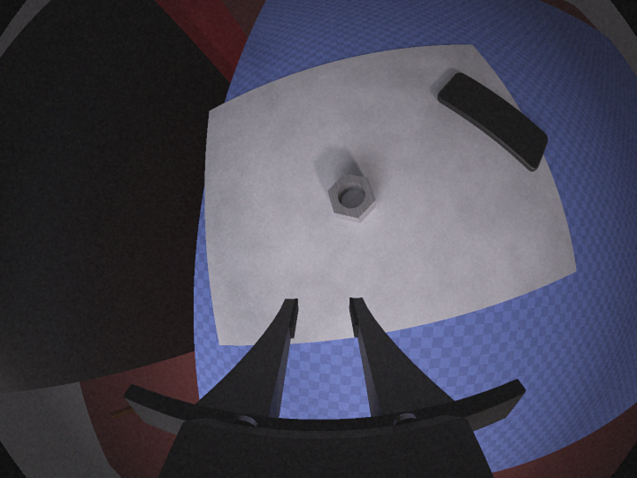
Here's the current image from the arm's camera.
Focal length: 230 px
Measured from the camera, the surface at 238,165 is 26.8 centimetres away.
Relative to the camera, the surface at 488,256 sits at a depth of 18.1 centimetres.
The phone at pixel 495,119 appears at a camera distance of 18.6 centimetres.
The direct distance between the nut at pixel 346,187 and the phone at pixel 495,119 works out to 19.5 centimetres.
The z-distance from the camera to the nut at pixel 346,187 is 21.5 centimetres.
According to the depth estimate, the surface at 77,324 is 26.7 centimetres from the camera.
